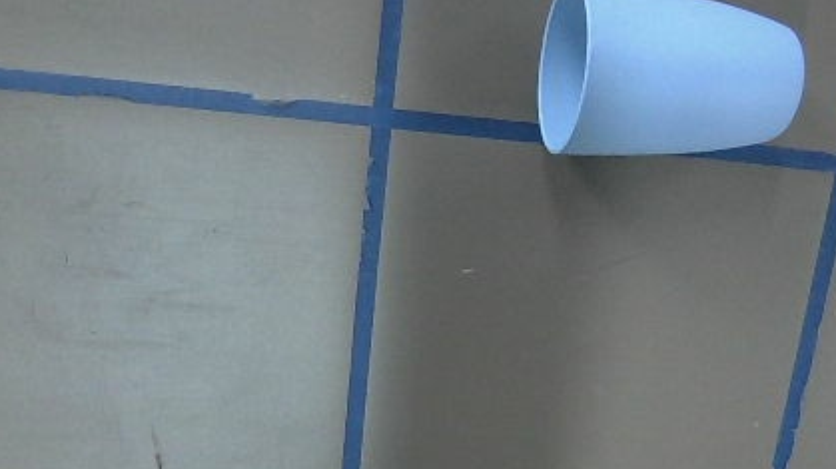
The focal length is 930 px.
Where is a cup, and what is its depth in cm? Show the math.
Pixel: (649, 70)
Edge pixels: (541, 65), (803, 65)
Size in the image = 803 - 541 = 262 px
Physical size ~ 11.6 cm
Depth = focal length * physical size / size in the image = 930 * 11.6 / 262 = 41.2 cm
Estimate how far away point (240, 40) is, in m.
0.443
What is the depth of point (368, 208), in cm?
46.9
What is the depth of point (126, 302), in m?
0.474
